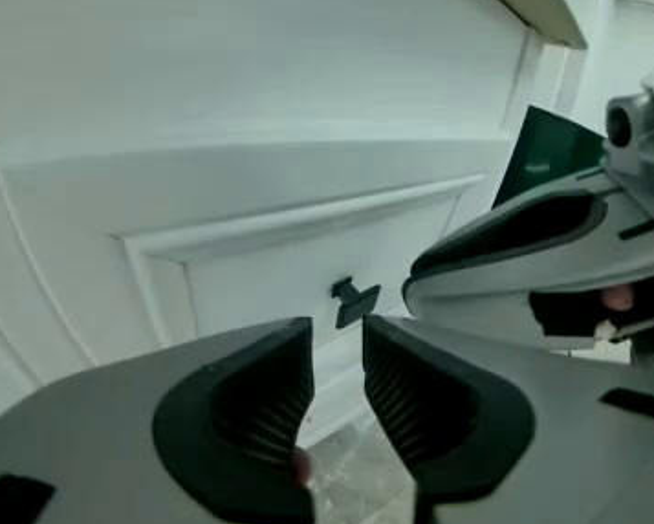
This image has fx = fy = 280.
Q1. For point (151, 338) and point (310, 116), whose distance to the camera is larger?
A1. point (151, 338)

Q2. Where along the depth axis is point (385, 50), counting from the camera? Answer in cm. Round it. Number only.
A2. 8

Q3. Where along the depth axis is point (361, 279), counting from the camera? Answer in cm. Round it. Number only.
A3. 18

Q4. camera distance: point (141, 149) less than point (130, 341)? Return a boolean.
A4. True

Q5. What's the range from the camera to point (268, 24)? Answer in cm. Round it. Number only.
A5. 6

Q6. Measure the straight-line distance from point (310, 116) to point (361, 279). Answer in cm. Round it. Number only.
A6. 11

